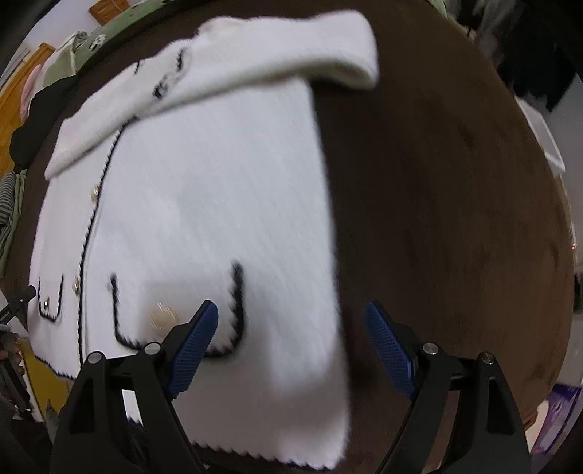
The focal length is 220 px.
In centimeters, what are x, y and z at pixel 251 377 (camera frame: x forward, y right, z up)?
(11.8, -2.4, -8.3)

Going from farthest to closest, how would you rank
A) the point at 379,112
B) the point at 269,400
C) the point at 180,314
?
the point at 379,112 → the point at 180,314 → the point at 269,400

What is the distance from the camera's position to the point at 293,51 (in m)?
0.17

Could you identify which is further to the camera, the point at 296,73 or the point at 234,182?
the point at 296,73

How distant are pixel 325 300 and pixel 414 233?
0.07 metres

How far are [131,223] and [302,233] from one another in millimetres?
149

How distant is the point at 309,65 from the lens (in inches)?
6.50

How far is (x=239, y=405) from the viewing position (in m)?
0.11

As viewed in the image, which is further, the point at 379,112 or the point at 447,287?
the point at 379,112

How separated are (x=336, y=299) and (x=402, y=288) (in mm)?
44

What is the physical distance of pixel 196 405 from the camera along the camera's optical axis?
11.4 centimetres

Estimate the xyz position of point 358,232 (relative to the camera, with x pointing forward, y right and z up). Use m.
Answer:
(0.137, 0.043, 0.006)

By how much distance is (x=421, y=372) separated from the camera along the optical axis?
0.06 metres

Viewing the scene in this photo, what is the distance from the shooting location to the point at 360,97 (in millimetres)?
169

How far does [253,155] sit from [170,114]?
0.13m

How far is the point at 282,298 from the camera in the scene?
127 millimetres

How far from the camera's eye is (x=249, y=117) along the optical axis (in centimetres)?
16.8

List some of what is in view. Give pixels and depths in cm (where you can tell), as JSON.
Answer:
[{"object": "folded sleeve", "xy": [284, 47]}, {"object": "cardigan", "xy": [218, 190], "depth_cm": 15.3}]
